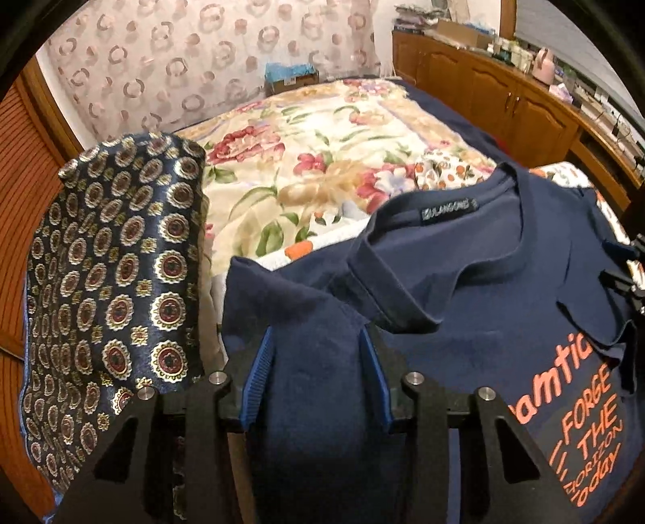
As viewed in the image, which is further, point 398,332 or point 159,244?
point 398,332

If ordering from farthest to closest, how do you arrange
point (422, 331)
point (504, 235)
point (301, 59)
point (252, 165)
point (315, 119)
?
1. point (301, 59)
2. point (315, 119)
3. point (252, 165)
4. point (504, 235)
5. point (422, 331)

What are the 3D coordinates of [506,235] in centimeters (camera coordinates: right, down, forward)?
(14.4, -2.7, 14.8)

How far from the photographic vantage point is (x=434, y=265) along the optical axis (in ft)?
0.470

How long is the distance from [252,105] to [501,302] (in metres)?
1.152

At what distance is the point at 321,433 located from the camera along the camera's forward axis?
9.2 centimetres

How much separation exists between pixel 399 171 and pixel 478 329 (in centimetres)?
52.9

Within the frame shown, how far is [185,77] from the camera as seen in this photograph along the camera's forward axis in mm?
1076

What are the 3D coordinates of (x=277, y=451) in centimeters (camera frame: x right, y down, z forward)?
(-1.7, 7.8, 8.6)

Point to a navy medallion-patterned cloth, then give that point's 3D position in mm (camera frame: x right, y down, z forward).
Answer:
(112, 263), at (-93, -4, 86)

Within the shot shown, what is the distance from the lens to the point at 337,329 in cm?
11.4

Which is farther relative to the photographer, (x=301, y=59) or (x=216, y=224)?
(x=301, y=59)

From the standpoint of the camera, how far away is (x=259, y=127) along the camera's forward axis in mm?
785

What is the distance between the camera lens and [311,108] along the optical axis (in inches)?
32.32

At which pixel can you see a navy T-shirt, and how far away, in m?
(483, 282), 0.136 m

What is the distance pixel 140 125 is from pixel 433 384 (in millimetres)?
1993

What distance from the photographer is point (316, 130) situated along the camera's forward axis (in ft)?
2.379

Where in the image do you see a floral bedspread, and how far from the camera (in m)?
(322, 140), 0.685 m

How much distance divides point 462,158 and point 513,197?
0.561m

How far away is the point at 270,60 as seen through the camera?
3.916 ft
